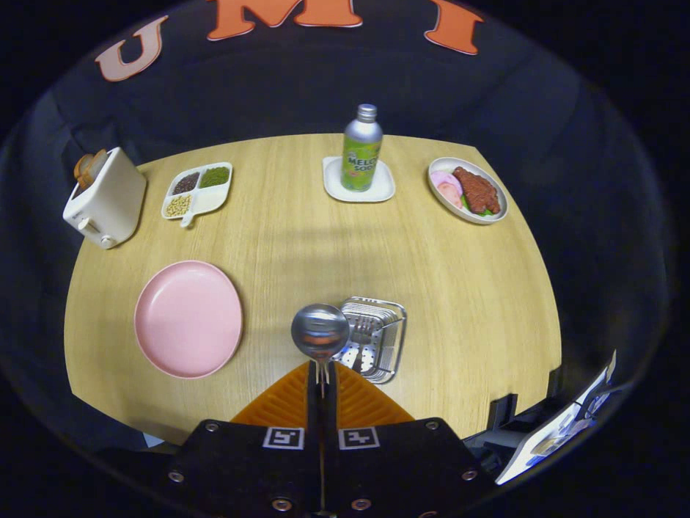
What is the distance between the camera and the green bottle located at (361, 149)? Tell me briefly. About 334 millimeters.
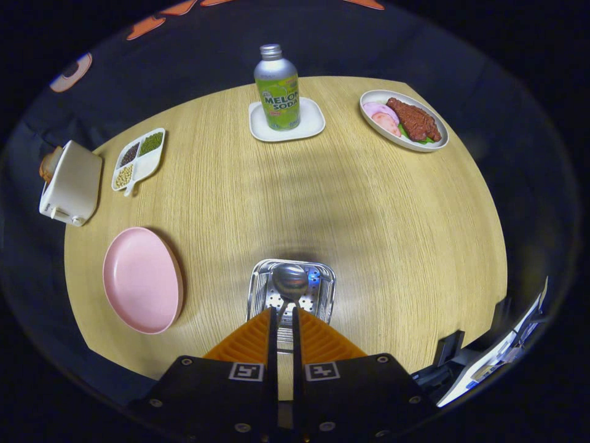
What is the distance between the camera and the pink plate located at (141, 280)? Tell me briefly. About 260 millimeters.
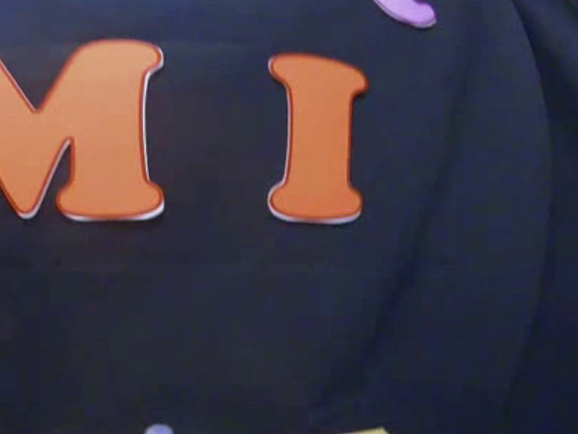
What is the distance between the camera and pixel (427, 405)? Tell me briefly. About 778 millimeters.
